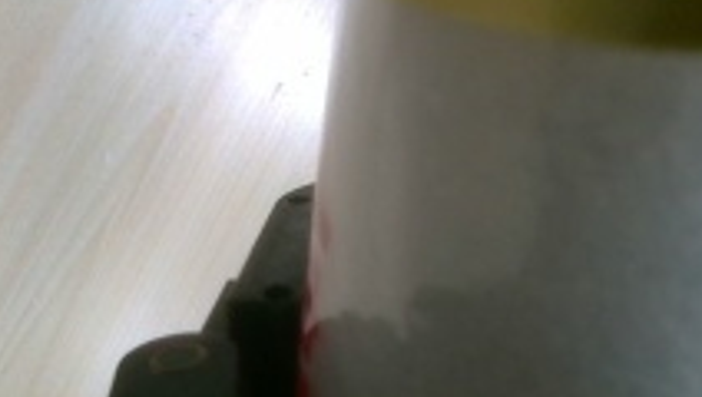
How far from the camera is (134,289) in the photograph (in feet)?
0.818

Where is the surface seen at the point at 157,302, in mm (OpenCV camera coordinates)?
(-67, 37, 261)

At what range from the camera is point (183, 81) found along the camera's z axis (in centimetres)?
22.5

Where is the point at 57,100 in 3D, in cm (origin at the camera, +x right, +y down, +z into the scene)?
(-7.8, -2.6, 20.0)

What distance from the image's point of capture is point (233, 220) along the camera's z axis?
10.65 inches

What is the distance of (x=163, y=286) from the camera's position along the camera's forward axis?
26.1 centimetres

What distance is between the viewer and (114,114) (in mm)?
212

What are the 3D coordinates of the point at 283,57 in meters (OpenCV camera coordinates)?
(-0.023, -0.049, 0.251)

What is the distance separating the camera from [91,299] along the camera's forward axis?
0.779 ft

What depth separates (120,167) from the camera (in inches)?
8.74

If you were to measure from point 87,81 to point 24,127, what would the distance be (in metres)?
0.020

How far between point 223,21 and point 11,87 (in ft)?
0.209

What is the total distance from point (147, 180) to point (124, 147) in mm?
16

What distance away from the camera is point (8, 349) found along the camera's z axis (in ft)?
0.740

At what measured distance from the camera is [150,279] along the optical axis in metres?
0.253
